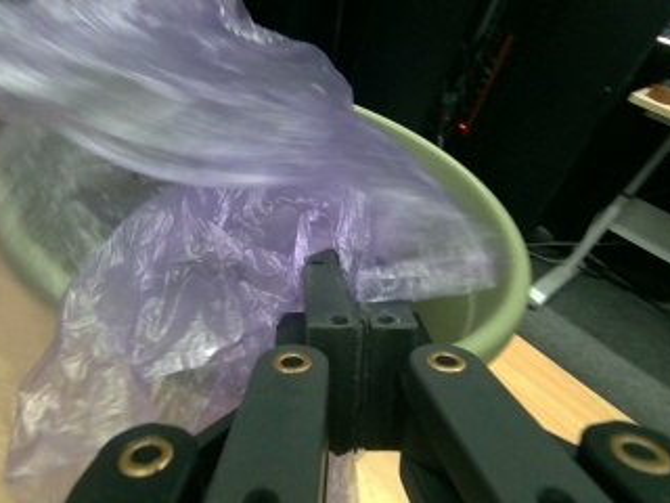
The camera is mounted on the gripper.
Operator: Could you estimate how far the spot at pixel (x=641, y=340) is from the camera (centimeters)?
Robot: 168.2 centimeters
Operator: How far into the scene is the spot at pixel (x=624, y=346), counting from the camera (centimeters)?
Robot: 162.5 centimeters
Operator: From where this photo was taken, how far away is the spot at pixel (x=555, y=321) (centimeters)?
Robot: 162.7 centimeters
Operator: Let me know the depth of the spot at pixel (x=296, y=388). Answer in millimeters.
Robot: 65 millimeters
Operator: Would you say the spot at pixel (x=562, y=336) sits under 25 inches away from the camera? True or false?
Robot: false
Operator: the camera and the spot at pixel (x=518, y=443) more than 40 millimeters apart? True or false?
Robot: true
